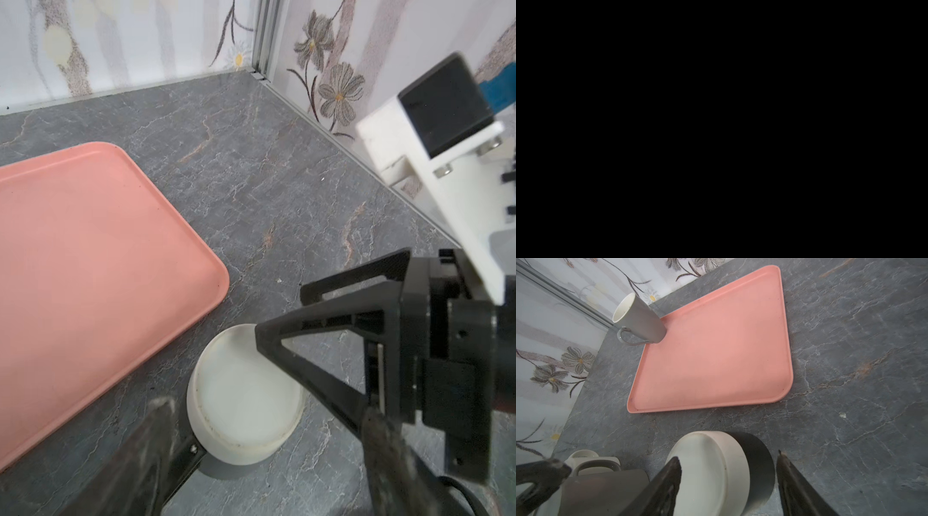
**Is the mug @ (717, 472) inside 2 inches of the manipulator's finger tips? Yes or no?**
yes

